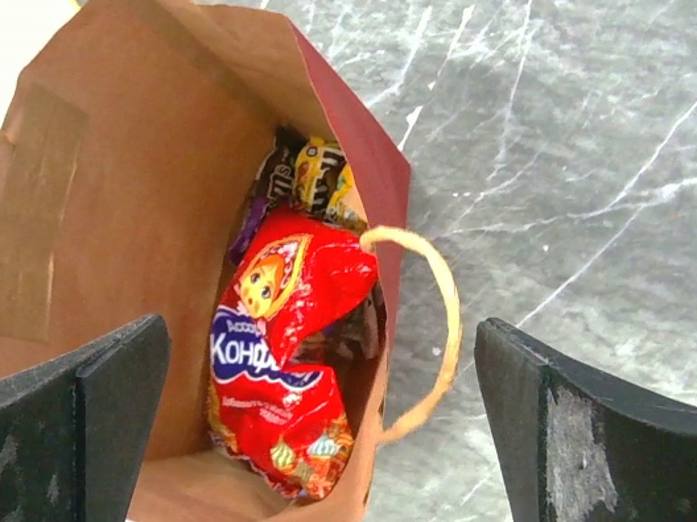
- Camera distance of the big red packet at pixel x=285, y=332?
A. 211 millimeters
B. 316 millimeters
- B. 316 millimeters
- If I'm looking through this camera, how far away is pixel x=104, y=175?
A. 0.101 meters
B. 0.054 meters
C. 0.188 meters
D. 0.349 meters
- D. 0.349 meters
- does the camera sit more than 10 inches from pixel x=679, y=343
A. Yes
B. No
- A. Yes
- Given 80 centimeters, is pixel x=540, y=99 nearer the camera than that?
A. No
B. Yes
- B. Yes
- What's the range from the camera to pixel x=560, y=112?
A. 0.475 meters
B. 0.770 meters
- A. 0.475 meters
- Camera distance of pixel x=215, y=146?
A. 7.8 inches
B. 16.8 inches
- B. 16.8 inches
